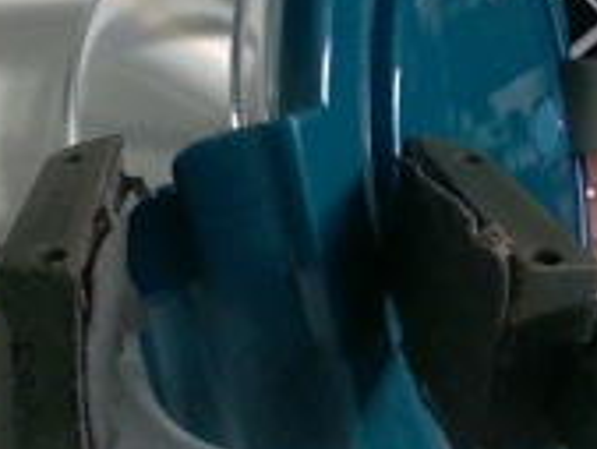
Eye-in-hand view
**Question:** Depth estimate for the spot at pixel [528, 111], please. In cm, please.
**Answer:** 18.6 centimetres

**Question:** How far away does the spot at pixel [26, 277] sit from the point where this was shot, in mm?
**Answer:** 72 millimetres

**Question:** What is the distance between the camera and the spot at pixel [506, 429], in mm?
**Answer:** 79 millimetres

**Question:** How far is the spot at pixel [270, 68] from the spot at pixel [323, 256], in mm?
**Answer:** 25 millimetres

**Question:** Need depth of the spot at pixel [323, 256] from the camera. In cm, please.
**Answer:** 8.8 centimetres

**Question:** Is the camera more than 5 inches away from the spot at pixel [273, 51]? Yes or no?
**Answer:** no

